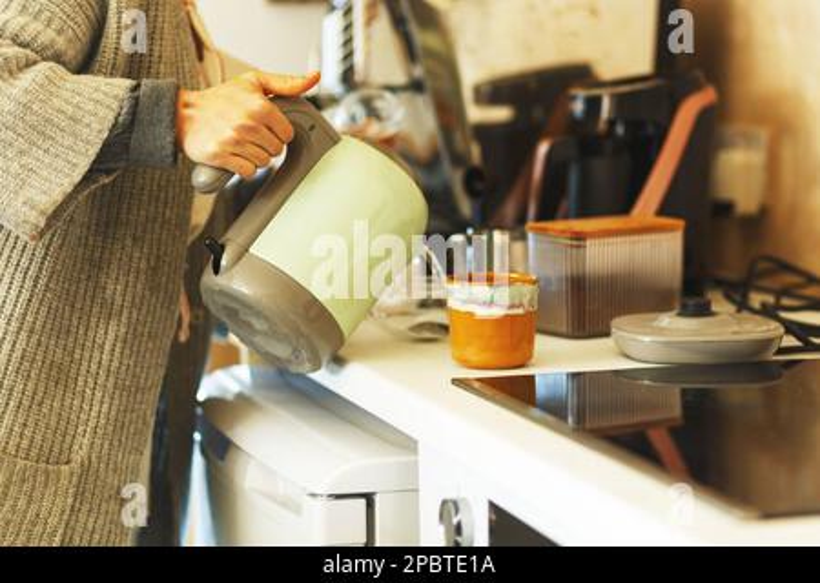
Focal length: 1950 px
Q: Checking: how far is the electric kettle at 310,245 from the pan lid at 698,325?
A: Around 1.2 feet, point to point.
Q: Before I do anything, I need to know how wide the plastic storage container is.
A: The plastic storage container: about 0.5 feet.
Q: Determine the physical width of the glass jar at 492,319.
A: I'd say 0.3 feet.
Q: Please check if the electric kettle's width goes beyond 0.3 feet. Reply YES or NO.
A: YES.
